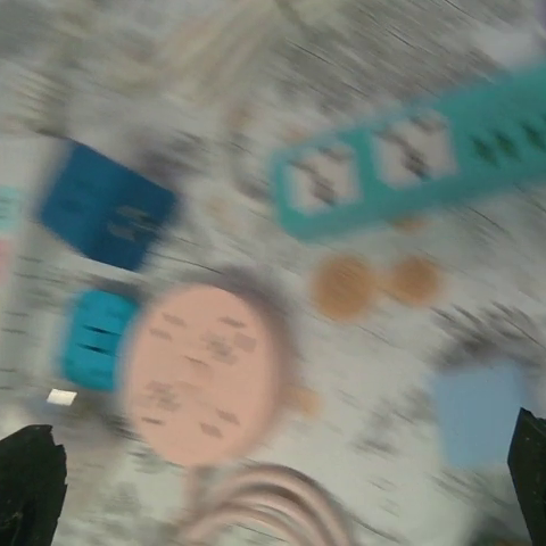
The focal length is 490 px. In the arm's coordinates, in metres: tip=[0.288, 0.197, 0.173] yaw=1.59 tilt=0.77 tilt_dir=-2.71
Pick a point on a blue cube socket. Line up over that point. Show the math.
Blue cube socket: pixel (102, 312)
Where the gripper would land: (425, 420)
Offset right in the picture: about -0.205 m
Offset up in the picture: about 0.068 m
Picture right, in the arm's axes = (cos(yaw), sin(yaw)) = (cos(1.59), sin(1.59)) = (-0.019, 1.000)
Picture up, in the arm's axes = (-sin(yaw), cos(yaw)) = (-1.000, -0.019)
Move = offset right * picture right + offset up * picture up = -0.205 * (-0.019, 1.000) + 0.068 * (-1.000, -0.019) = (-0.064, -0.206) m
Target = tip + move = (0.288, 0.197) + (-0.064, -0.206) = (0.224, -0.009) m
Length of the move = sqrt((-0.064)^2 + (-0.206)^2) = 0.216 m
Lined up already (within 0.02 m)? 0.216 >= 0.02, so no
